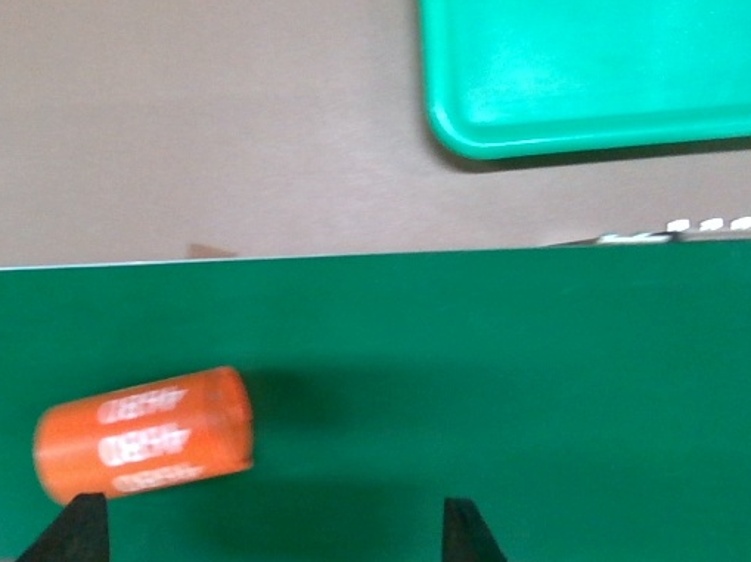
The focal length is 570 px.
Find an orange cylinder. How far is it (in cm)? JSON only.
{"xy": [174, 431], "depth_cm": 21.9}
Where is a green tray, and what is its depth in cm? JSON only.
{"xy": [568, 50], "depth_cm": 31.3}
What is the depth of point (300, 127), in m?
0.33
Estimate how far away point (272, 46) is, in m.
0.32
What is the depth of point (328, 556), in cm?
26.6
